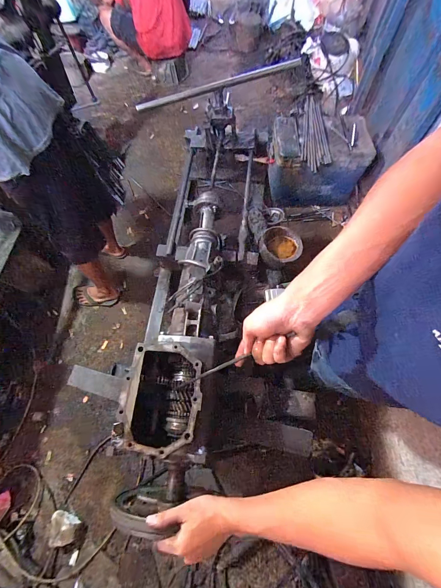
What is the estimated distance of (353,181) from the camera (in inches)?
60.54

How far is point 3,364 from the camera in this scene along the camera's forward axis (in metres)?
1.28

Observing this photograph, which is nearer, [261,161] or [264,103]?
[261,161]

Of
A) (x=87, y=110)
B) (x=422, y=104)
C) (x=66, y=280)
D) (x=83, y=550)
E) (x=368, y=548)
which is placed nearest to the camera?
(x=368, y=548)

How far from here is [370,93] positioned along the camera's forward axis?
1.76m

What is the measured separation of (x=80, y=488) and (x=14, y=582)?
1.054 feet

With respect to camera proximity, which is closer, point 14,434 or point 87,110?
point 14,434

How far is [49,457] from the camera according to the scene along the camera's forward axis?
48.10 inches

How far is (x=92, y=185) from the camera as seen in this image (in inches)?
62.72

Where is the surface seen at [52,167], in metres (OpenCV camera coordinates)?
(-0.874, -0.658, 1.419)

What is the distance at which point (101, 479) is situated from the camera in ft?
3.90

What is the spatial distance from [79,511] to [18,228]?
1311mm

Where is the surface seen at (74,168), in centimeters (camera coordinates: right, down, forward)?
(-80.6, -69.4, 151.2)

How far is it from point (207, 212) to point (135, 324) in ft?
2.89

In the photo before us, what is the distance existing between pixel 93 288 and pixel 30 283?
0.952ft

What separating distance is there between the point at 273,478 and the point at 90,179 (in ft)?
5.92

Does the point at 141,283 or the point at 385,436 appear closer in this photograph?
the point at 385,436

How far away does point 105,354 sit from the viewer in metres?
1.39

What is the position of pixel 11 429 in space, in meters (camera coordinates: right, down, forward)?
(-0.939, 0.608, 1.227)

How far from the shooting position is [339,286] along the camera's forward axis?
12.90 inches

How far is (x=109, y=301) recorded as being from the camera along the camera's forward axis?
1.52 meters

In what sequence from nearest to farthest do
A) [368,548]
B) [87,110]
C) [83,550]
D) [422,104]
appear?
1. [368,548]
2. [83,550]
3. [422,104]
4. [87,110]

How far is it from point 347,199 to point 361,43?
4.531 feet
